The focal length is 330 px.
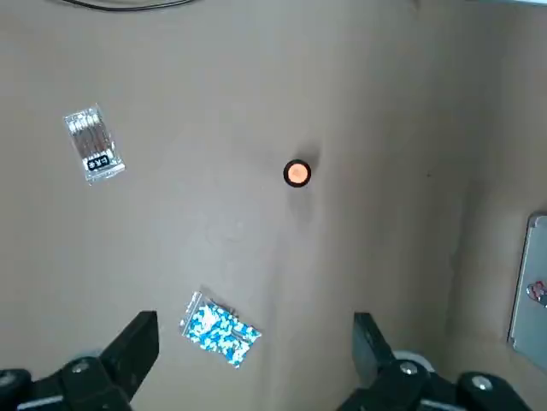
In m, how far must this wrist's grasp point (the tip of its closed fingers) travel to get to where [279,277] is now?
0.461

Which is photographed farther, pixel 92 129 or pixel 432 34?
pixel 92 129

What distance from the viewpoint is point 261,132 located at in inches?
23.01

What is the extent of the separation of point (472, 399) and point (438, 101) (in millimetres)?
587

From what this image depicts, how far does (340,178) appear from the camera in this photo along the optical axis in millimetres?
588

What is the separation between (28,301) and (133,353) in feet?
2.231

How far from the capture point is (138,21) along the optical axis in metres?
0.572

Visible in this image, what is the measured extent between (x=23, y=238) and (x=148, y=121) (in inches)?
12.91

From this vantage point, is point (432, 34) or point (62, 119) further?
point (62, 119)

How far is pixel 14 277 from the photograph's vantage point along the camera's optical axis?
0.629 m

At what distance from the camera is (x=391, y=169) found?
1.915 feet

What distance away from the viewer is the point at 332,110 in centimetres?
57.6

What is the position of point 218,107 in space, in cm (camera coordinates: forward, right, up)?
(58.2, -10.0, 18.1)

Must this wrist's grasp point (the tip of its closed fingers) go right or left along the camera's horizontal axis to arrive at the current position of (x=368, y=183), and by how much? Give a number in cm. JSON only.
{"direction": "right", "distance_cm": 17.4}

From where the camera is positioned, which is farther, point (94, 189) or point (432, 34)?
point (94, 189)

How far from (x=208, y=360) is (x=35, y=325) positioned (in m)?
0.342

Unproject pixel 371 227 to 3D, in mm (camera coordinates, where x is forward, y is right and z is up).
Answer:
(596, 173, -31)

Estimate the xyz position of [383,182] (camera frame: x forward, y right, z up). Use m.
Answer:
(0.587, 0.192, 0.049)

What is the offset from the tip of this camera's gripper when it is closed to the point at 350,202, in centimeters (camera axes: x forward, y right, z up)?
(43.6, 14.3, 6.4)

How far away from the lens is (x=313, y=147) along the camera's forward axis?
0.584 metres

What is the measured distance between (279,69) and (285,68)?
11 millimetres

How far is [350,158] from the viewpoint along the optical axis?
1.916 feet

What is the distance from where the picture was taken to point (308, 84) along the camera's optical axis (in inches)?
22.55

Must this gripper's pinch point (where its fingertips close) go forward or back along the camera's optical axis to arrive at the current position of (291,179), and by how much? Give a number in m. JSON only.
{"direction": "forward", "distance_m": 0.347}

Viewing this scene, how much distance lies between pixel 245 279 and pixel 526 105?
0.577 meters
